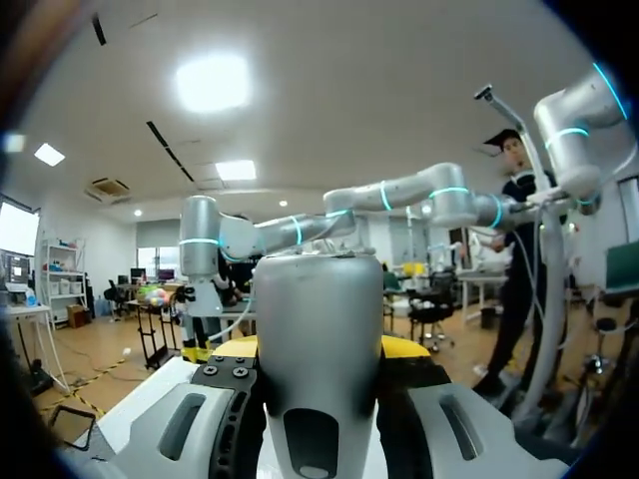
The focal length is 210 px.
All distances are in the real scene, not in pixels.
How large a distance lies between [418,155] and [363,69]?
190.4 centimetres

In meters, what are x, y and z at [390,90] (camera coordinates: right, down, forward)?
(0.653, -1.542, 1.587)

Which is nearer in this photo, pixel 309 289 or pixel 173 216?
pixel 309 289

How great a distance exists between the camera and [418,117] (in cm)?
196.4

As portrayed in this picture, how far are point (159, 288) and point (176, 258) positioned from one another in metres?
2.928

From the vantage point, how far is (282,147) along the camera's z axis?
261.5 centimetres

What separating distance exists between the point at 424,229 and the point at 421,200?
481.6 centimetres

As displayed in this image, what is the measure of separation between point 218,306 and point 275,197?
13.099 ft

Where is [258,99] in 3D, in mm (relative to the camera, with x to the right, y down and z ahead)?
(-651, -1450, 1633)

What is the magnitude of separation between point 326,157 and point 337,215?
2.584 meters

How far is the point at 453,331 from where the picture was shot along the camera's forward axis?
7.944 ft

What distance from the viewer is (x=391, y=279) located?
2418mm

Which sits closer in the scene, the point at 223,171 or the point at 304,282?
the point at 304,282

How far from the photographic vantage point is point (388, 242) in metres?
5.036

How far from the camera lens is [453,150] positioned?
2579 millimetres

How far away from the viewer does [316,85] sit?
154.7 cm

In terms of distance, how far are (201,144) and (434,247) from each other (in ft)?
16.760

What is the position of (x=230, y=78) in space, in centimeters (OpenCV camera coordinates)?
(-77.6, -138.8, 119.4)

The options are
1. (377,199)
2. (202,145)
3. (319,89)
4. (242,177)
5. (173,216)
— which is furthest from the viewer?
(173,216)

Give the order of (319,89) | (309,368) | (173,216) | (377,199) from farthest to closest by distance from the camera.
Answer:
(173,216)
(319,89)
(377,199)
(309,368)

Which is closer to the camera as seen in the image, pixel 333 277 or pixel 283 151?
pixel 333 277

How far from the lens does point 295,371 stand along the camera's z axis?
0.066 metres

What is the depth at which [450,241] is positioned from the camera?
4.981m
